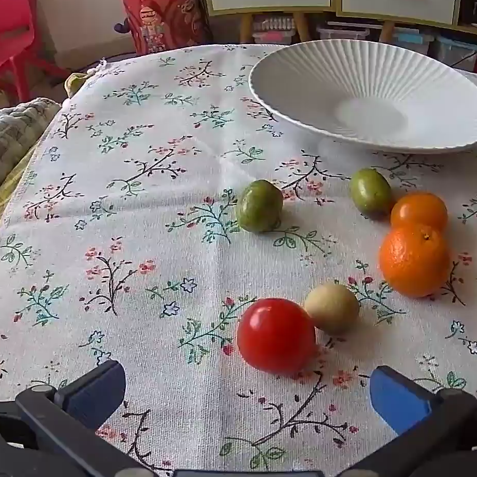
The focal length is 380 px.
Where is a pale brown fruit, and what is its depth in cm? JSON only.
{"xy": [332, 309], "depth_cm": 17.9}
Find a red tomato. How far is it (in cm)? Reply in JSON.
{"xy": [276, 336], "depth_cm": 16.1}
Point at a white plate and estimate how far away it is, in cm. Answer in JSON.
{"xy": [373, 97], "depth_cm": 31.6}
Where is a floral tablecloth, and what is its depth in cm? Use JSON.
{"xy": [136, 215], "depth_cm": 25.1}
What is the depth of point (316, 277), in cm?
21.0
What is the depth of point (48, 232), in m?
0.25
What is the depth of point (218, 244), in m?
0.23
